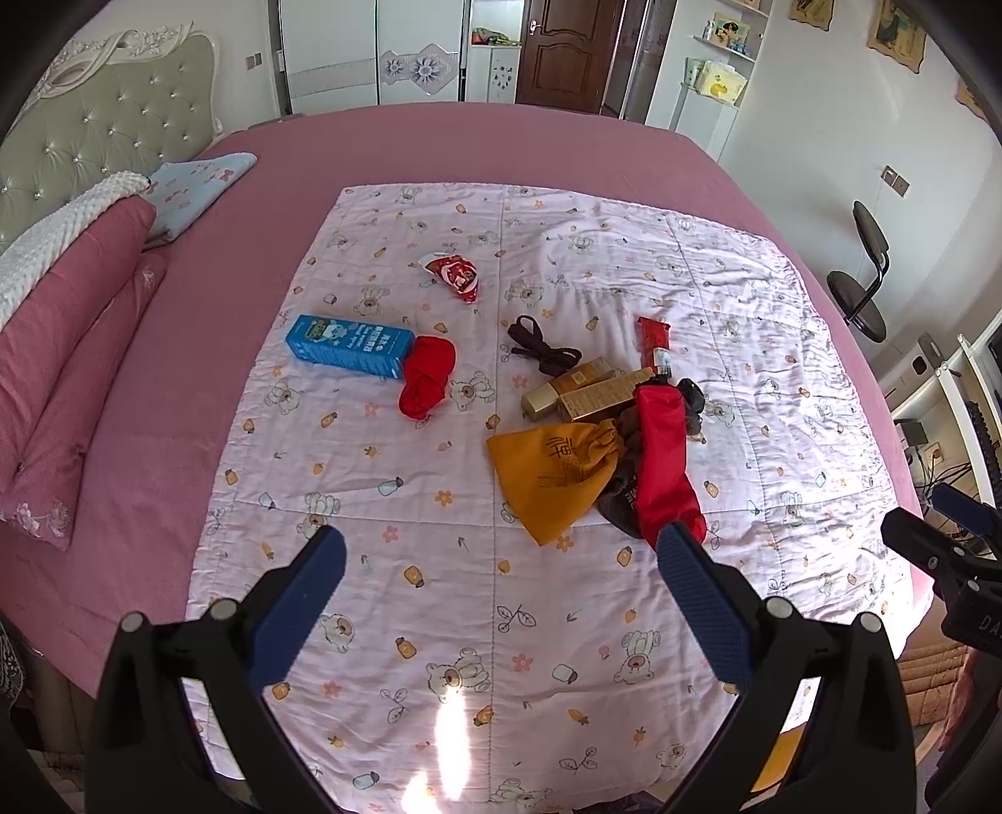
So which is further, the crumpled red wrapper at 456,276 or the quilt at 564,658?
crumpled red wrapper
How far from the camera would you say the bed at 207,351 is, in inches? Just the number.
18.8
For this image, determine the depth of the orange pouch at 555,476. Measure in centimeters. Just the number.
39.7
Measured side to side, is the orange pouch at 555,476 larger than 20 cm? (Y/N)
N
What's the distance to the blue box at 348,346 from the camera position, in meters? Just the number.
0.434
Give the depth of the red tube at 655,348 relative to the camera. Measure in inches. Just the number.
19.2
